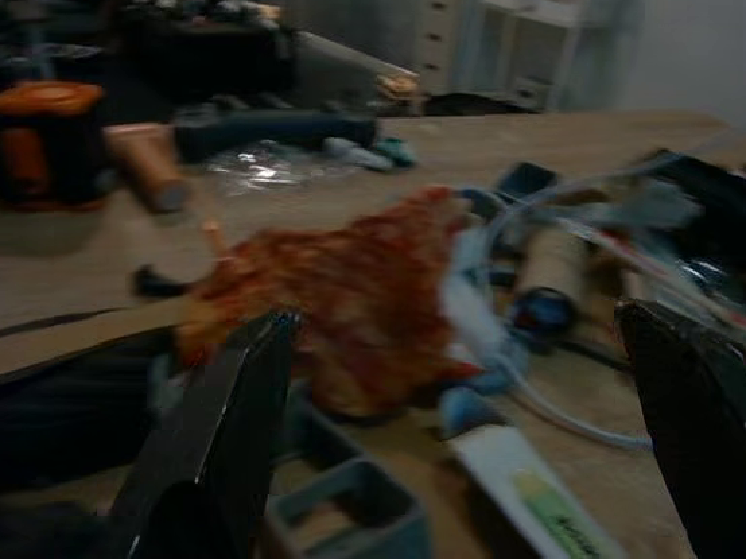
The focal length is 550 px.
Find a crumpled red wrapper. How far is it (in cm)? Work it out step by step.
Position in the image: (346, 303)
Edge pixels: (308, 230), (355, 416)
Span in pixels = √((355 - 308)² + (416 - 230)²) = 192 px
Actual span ≈ 10.2 cm
Distance = focal length · actual span / span in pixels = 550 · 10.2 / 192 = 29.2 cm
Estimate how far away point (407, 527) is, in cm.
18.7
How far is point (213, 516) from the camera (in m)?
0.065
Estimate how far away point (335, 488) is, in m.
0.221
